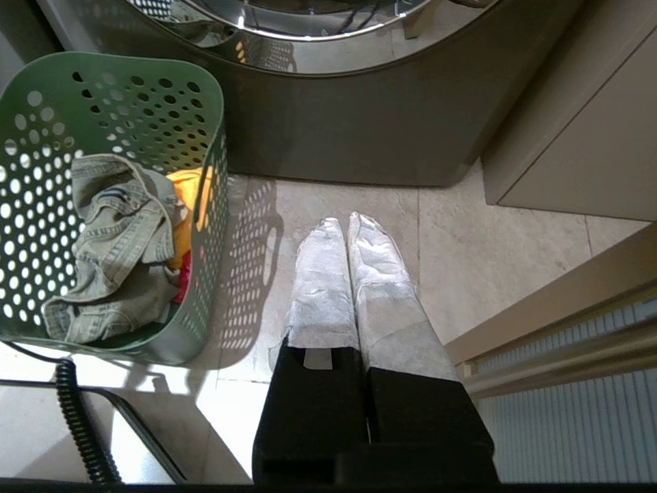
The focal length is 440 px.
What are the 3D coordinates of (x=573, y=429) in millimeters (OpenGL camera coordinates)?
(220, -165, -401)

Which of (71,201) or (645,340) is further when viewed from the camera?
(71,201)

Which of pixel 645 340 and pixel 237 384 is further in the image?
pixel 237 384

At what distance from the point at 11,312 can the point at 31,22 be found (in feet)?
1.35

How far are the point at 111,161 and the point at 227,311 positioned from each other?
0.31 m

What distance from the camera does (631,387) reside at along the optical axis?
331 mm

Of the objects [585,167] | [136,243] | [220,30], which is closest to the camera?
[220,30]

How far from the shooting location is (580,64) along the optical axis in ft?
1.92

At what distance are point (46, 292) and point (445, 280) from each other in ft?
2.16

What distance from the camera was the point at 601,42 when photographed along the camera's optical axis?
547 millimetres

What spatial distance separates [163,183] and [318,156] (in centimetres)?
27.0

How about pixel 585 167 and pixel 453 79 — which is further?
pixel 585 167

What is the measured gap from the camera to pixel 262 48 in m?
0.55

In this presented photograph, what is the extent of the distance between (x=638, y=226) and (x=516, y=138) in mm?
359

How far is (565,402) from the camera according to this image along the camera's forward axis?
0.41 m

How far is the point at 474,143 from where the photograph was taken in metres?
0.74

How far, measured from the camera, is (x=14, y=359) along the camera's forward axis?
0.68 m

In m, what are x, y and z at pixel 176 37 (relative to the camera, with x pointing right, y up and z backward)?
(-0.194, 0.265, -0.542)

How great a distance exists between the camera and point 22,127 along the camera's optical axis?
1.827 ft

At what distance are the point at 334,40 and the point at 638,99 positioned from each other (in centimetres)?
41.1

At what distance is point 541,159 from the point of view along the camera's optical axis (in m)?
0.73

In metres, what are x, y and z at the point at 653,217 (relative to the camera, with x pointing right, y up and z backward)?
(0.639, 0.057, -0.882)

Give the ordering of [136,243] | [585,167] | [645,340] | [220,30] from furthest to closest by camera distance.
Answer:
[585,167] → [136,243] → [220,30] → [645,340]
